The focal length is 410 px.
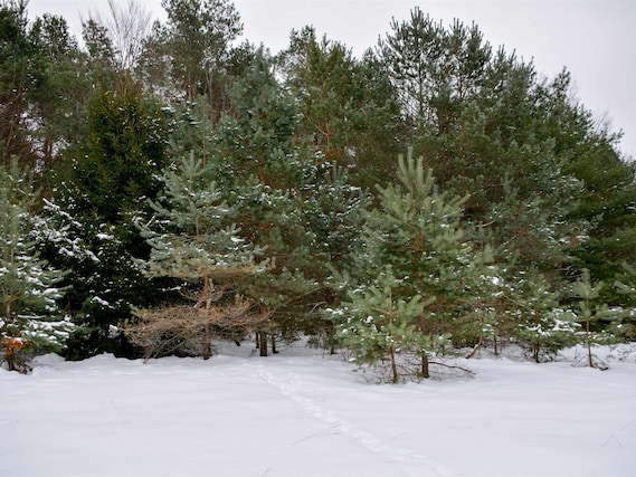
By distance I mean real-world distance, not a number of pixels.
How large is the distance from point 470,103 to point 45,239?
12.4 metres

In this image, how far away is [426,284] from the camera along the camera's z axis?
304 inches

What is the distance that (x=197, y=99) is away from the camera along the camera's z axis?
11721 mm

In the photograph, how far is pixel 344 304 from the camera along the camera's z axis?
7.86m

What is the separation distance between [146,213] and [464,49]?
11.6 metres

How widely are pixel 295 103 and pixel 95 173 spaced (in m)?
5.69

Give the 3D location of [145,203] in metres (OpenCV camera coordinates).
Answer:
(-4.61, -0.93, 11.12)

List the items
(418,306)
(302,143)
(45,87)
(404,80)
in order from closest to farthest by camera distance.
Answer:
(418,306), (302,143), (404,80), (45,87)

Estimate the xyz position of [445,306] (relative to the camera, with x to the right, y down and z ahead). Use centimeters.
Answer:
(250, 134, 809)

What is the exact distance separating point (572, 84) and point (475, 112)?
14939mm

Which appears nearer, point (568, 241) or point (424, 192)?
point (424, 192)

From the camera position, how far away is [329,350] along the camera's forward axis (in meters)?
12.9

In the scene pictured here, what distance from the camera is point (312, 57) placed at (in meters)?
15.5

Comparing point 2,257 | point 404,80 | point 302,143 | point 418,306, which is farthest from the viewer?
point 404,80

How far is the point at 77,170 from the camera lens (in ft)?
37.2

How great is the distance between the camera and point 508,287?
35.3ft

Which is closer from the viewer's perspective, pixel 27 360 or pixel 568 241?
pixel 27 360

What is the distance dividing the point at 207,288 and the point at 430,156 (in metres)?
8.07

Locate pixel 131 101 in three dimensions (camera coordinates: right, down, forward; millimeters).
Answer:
(-5361, -3948, 11919)

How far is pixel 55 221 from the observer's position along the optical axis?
34.9 ft

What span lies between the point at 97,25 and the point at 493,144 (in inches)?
737

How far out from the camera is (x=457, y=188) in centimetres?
1300

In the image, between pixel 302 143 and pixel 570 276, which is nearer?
pixel 302 143
